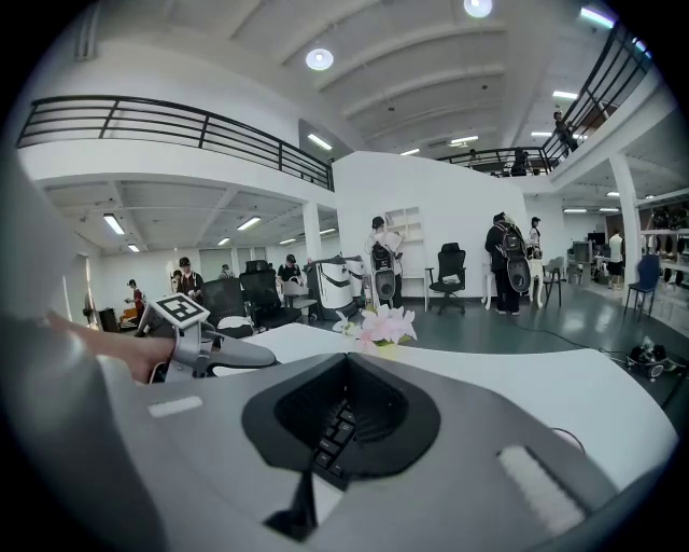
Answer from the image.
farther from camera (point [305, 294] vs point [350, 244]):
Point [350, 244]
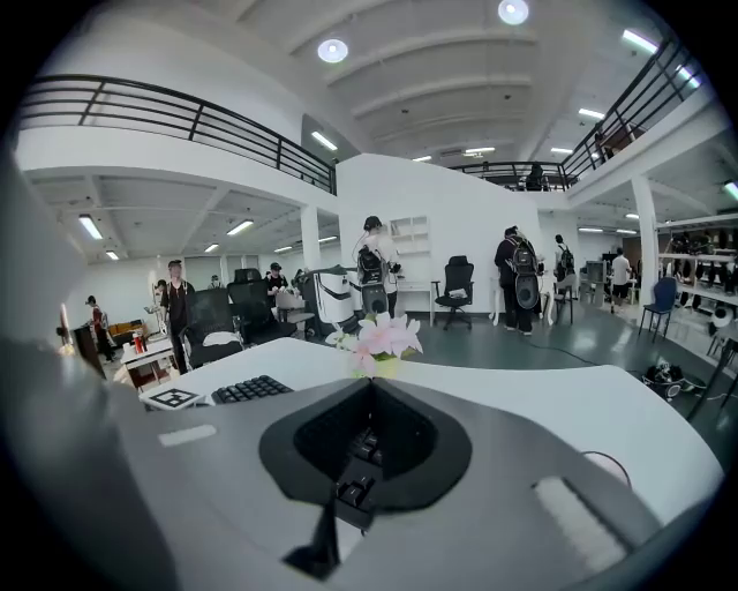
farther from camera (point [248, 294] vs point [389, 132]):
Point [389, 132]
